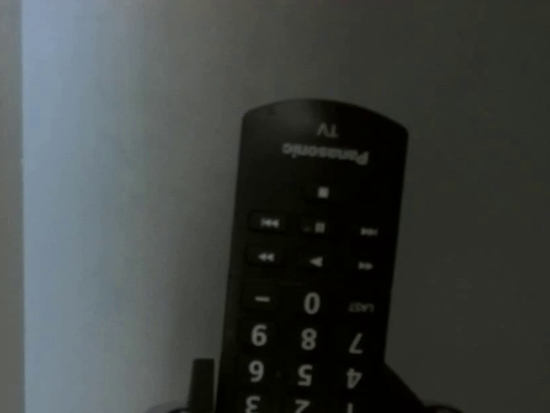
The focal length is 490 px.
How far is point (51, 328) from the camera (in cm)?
21.8
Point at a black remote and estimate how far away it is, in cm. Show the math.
Pixel: (308, 287)
Edges: (227, 280), (389, 297)
Apparent span = sqrt((389 - 227)^2 + (297 - 280)^2) = 163 px
Real span: about 4.6 cm
Depth = focal length * real span / apparent span = 490 * 4.6 / 163 = 13.8 cm
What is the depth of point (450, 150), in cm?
20.2
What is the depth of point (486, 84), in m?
0.20
